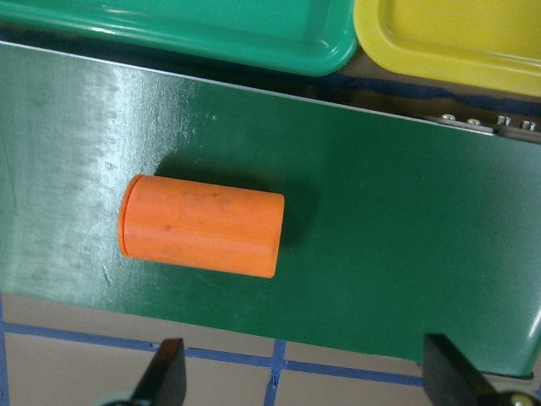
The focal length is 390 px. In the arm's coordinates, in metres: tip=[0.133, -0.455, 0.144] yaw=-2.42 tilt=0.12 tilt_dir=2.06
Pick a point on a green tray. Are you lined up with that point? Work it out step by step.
Green tray: at (305, 37)
Going straight down, the gripper lands at: (295, 268)
Offset right in the picture ≈ 0.009 m
Offset up in the picture ≈ 0.141 m
Picture right, in the arm's axes = (cos(yaw), sin(yaw)) = (cos(-2.42), sin(-2.42)) = (-0.751, -0.661)
Picture up, in the arm's axes = (-sin(yaw), cos(yaw)) = (0.661, -0.751)
Move = offset right × picture right + offset up × picture up = 0.009 × (-0.751, -0.661) + 0.141 × (0.661, -0.751) = (0.086, -0.112) m
Goal = tip + move = (0.133, -0.455) + (0.086, -0.112) = (0.219, -0.567) m
Distance to move = √(0.086² + (-0.112)²) = 0.141 m
Lined up (within 0.02 m)? 0.141 ≥ 0.02, so no
